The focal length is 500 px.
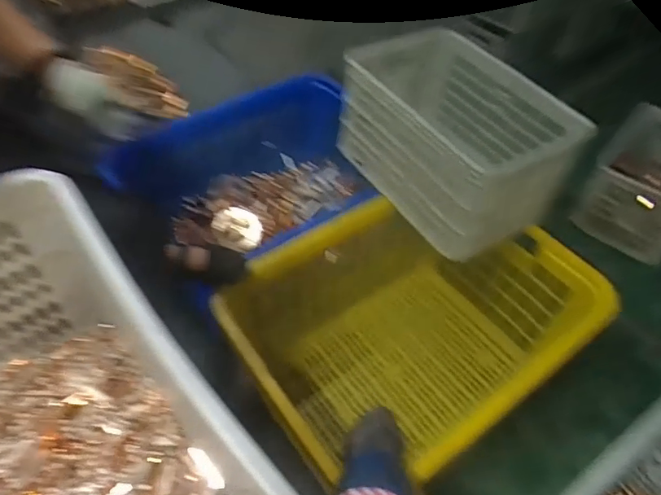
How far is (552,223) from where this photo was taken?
5.565 feet

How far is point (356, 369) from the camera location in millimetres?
1449

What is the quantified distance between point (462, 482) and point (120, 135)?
944 millimetres

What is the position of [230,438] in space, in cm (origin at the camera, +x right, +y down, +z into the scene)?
(-7.6, 14.5, 37.8)

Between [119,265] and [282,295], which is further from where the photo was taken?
[282,295]

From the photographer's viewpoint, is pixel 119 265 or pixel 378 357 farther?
pixel 378 357

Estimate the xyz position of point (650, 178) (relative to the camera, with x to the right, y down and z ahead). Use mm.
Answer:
(1033, -222, 1607)

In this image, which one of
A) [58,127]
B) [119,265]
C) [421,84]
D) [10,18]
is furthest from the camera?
[421,84]

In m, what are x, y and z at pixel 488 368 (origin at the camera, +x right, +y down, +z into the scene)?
(0.454, 0.347, 1.426)

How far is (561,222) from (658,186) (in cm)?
29.8

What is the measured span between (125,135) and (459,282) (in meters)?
1.104

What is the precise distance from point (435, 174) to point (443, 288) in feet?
2.110

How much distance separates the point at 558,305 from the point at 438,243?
1.059 feet

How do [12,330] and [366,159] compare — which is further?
[366,159]

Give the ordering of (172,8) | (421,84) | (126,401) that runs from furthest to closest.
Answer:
(172,8)
(421,84)
(126,401)

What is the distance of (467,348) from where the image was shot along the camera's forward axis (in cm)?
147.9

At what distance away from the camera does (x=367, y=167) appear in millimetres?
1292

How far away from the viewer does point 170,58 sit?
144.1 centimetres

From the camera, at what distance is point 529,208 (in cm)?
103.6

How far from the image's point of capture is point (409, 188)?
1156 mm

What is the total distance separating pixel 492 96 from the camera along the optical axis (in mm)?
1183

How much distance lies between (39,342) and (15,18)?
0.472m

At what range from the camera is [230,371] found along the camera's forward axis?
1.373 metres
